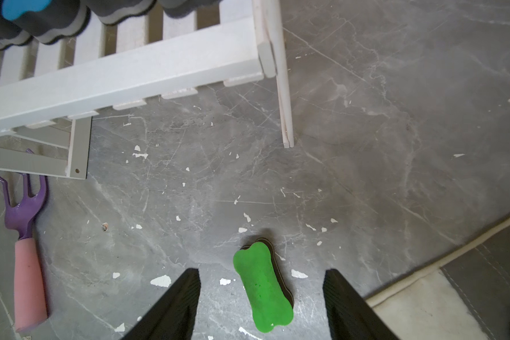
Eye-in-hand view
the green eraser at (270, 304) left-right relation to gripper:
Right
distance, fingertips to the purple garden fork:
32 cm
vertical gripper jog to the green eraser in wrist frame:
10 cm down
